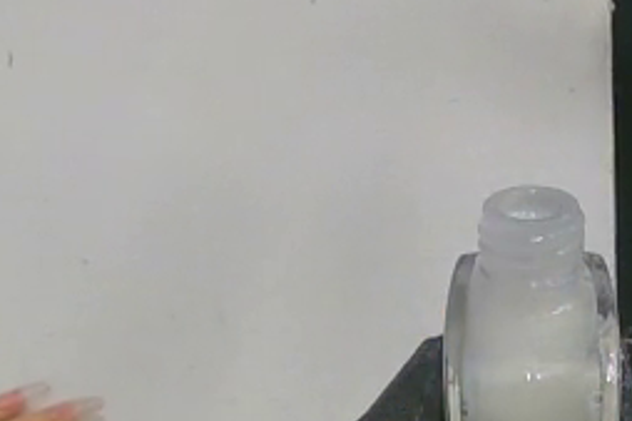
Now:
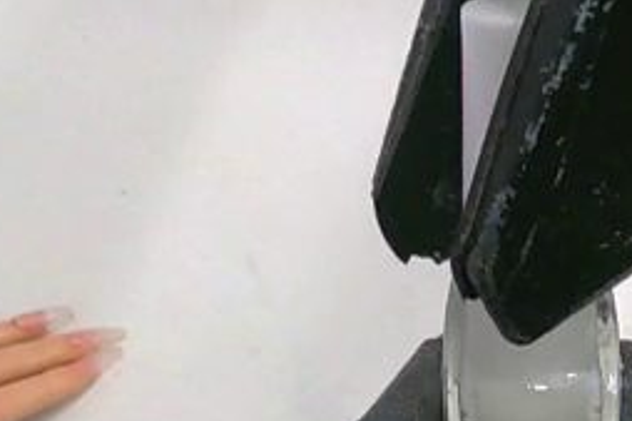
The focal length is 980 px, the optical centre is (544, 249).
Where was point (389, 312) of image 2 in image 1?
[356, 349]
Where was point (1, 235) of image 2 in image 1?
out of view
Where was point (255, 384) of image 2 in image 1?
out of view
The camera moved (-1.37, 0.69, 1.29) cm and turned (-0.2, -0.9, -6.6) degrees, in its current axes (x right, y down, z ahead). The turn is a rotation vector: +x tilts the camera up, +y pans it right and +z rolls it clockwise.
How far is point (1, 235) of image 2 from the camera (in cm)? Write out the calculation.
Match in image 1: out of view, so can't triangulate
Depth ~ 44.3 cm
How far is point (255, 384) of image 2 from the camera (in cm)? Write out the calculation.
Match in image 1: out of view, so can't triangulate
Depth ~ 41.3 cm
